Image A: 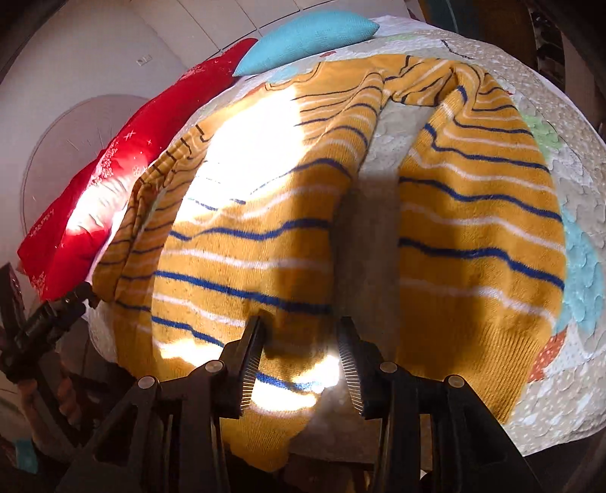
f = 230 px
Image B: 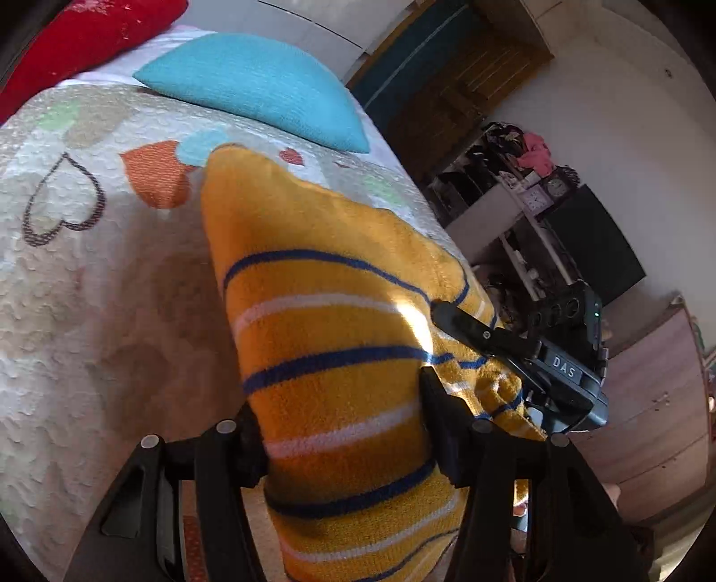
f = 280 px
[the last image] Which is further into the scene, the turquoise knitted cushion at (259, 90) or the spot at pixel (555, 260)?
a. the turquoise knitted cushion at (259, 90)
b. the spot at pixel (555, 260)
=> b. the spot at pixel (555, 260)
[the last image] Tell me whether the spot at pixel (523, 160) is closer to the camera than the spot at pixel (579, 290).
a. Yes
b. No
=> b. No
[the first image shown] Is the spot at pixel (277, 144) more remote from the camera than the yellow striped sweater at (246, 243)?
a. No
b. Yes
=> b. Yes
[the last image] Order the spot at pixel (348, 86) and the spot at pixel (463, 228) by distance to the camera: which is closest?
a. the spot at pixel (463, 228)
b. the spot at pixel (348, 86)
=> a. the spot at pixel (463, 228)
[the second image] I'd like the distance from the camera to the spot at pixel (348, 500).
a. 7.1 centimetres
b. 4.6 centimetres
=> a. 7.1 centimetres
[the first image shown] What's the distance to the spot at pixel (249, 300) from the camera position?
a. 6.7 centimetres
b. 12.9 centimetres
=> b. 12.9 centimetres
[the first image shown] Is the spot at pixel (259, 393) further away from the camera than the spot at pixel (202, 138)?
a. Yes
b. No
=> b. No
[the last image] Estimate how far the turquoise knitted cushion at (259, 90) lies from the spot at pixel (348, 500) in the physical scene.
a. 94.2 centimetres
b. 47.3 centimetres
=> b. 47.3 centimetres
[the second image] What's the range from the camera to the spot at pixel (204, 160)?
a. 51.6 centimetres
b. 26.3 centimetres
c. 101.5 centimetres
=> b. 26.3 centimetres
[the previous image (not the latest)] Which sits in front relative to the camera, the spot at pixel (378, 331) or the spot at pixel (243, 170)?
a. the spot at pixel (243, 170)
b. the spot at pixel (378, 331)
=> b. the spot at pixel (378, 331)
